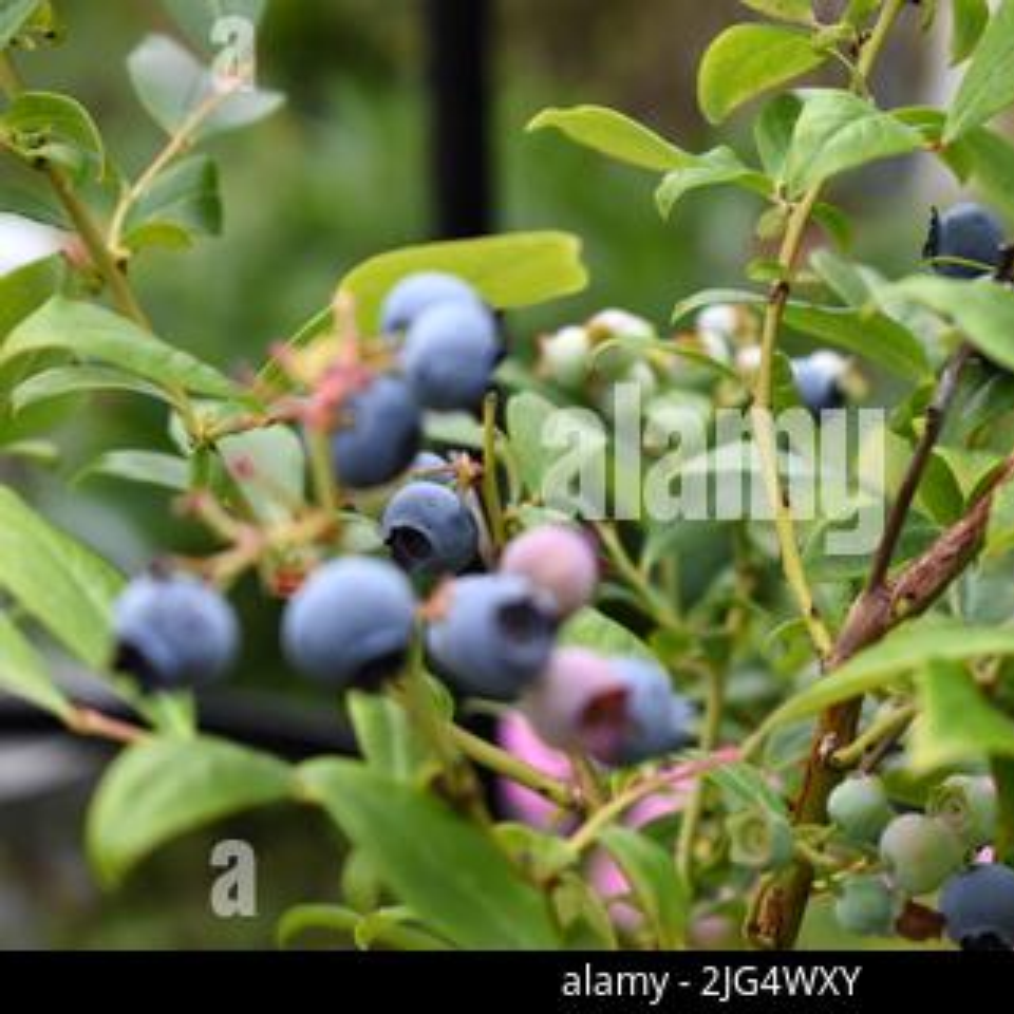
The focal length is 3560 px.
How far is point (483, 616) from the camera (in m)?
0.371
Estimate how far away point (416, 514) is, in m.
0.479
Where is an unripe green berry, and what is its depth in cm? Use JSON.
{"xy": [920, 853], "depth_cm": 45.7}
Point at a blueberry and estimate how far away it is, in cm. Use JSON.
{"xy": [350, 622], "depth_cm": 36.5}
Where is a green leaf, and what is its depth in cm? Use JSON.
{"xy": [945, 648], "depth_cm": 38.3}
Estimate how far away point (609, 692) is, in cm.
38.4
